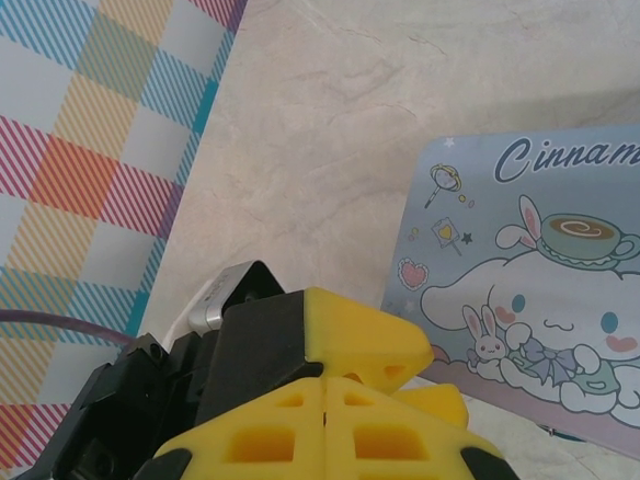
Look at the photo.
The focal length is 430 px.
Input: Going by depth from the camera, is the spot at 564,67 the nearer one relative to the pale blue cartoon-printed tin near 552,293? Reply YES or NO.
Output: NO
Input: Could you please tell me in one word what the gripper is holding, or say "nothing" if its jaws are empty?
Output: Nothing
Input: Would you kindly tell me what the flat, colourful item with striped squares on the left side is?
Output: A checked cloth or mat
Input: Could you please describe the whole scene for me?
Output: A black and yellow gripper reaches in from the bottom over a pale, marble-like surface. On the right lies a light blue and pinkish item printed with a white, long-eared cartoon character, and on the left is a multicoloured checked covering with a purplish cable across it.
